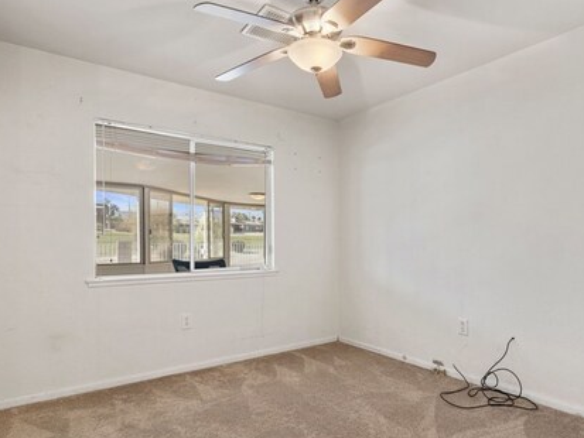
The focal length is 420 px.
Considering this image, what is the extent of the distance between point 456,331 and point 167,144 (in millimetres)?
2872

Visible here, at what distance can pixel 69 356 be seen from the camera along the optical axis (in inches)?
125

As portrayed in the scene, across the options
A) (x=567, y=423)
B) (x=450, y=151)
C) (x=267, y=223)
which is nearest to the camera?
(x=567, y=423)

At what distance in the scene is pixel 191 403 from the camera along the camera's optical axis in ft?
9.58

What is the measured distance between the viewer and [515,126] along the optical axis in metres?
2.93

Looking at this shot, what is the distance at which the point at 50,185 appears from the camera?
125 inches

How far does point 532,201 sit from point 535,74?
872 millimetres

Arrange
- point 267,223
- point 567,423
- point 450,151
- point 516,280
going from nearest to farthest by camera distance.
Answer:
1. point 567,423
2. point 516,280
3. point 450,151
4. point 267,223

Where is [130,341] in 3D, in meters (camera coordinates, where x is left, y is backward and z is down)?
(1.25, -3.42, 0.97)

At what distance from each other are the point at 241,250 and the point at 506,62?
277cm

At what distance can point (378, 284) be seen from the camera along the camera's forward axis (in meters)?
4.05

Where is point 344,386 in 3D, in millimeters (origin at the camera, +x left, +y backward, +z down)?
(-406, -3128, 1283)

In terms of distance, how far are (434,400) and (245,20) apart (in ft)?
8.53

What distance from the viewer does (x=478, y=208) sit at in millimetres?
3159

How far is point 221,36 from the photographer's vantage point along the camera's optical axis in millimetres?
2854

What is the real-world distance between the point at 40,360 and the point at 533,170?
3681 mm

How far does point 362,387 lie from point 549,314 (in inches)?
56.0

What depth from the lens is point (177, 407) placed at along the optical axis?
9.38 feet

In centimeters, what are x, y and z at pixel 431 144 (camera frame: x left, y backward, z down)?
(-121, -356, -63)

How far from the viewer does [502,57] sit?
3.01 metres

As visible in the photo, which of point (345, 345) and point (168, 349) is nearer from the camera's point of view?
point (168, 349)

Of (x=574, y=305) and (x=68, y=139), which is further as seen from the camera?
(x=68, y=139)

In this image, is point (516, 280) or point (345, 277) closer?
point (516, 280)
